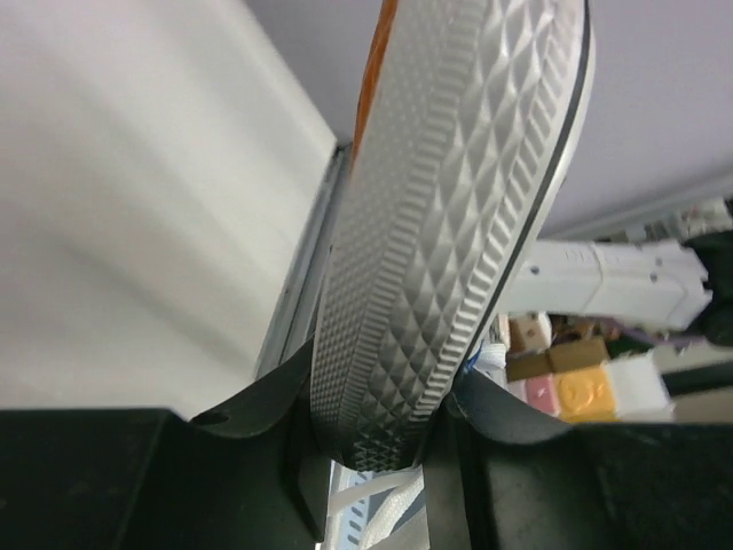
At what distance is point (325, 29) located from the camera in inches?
21.67

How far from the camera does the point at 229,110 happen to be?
0.409 metres

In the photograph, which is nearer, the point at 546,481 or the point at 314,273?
the point at 546,481

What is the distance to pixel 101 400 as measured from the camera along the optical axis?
232 mm

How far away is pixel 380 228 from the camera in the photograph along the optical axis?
6.7 centimetres

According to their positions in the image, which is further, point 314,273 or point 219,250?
point 314,273

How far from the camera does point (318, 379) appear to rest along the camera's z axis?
0.277 feet

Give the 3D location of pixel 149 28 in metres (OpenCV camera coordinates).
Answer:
(-0.176, -0.196, 0.349)

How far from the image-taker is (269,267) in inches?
15.39

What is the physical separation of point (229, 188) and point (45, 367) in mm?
203

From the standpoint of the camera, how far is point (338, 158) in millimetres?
608

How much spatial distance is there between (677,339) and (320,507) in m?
0.429

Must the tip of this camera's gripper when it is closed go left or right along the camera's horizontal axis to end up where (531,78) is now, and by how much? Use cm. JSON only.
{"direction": "right", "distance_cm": 2.0}

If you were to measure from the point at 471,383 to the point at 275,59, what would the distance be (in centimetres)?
52.6

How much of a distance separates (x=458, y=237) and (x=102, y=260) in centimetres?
25.5

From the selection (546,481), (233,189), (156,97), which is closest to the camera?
(546,481)

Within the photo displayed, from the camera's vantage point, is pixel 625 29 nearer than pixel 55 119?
No

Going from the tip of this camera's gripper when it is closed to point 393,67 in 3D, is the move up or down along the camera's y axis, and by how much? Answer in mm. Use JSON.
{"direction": "up", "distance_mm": 48}

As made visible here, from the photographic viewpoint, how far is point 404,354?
75 millimetres

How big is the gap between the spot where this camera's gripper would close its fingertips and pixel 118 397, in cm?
17.2

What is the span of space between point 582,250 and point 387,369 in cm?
36.4

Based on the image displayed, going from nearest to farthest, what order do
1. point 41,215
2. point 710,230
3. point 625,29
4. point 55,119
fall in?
point 41,215, point 55,119, point 710,230, point 625,29

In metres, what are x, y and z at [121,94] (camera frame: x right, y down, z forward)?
(-0.173, -0.125, 0.305)

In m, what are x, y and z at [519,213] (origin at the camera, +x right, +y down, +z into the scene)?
(0.022, -0.009, 0.068)

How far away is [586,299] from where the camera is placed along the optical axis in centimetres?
38.5

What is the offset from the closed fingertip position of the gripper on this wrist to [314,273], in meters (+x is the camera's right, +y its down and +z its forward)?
(-0.059, -0.022, 0.300)

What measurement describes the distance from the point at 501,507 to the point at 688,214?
75.3cm
